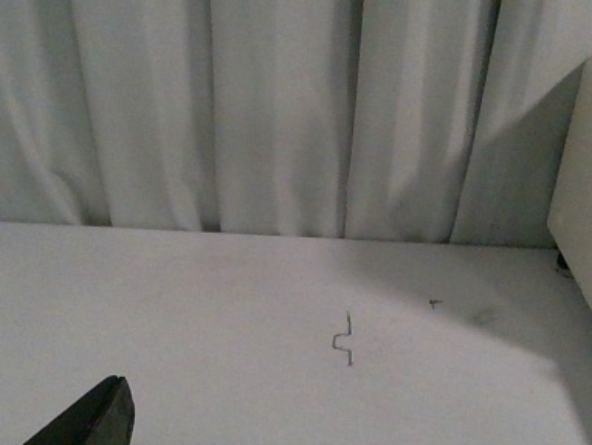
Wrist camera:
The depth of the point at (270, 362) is 50.0 cm.
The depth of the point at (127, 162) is 61.8 cm.
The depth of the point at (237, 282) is 59.7 cm.
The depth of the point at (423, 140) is 58.6 cm.
